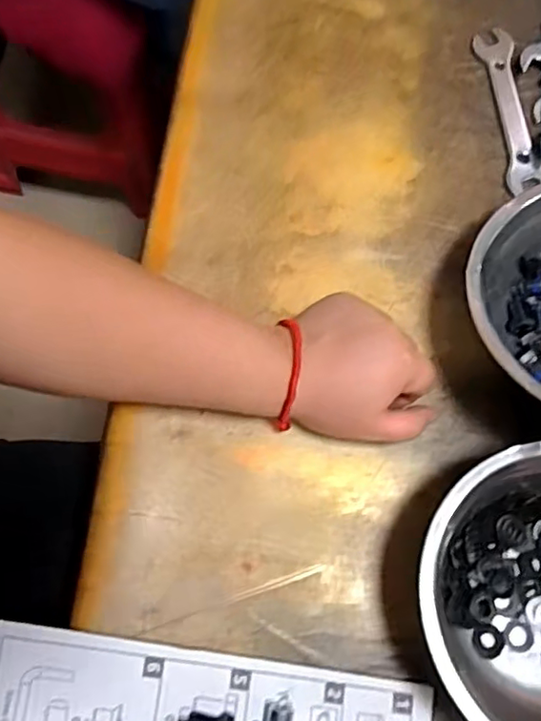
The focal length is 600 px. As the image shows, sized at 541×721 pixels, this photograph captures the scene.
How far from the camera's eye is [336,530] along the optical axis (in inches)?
15.99

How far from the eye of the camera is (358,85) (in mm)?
498

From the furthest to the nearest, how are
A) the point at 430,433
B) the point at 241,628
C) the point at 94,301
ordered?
the point at 430,433 > the point at 241,628 > the point at 94,301

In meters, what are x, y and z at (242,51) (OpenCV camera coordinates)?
(-0.023, -0.251, 0.503)

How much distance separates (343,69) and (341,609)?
414 millimetres

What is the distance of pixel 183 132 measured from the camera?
481 millimetres

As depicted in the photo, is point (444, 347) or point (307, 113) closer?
point (444, 347)

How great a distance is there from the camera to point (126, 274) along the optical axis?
13.73 inches

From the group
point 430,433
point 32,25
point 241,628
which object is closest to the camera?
point 241,628

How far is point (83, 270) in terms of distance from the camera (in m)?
0.337

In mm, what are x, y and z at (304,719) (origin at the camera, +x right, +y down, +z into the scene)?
(21, 225, 368)

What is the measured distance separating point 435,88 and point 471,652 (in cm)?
42.5

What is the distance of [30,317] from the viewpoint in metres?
0.329

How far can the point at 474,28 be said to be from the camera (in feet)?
1.728

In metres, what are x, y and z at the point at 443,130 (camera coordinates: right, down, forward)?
(0.137, -0.183, 0.499)

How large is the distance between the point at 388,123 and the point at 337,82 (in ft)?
0.178

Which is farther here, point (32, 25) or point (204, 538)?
point (32, 25)

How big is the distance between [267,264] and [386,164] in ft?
0.413

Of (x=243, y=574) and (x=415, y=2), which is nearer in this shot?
(x=243, y=574)

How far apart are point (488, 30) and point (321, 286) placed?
271 mm

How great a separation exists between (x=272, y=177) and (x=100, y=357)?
0.209 metres

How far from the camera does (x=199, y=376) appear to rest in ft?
1.237

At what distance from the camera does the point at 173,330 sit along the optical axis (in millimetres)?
364
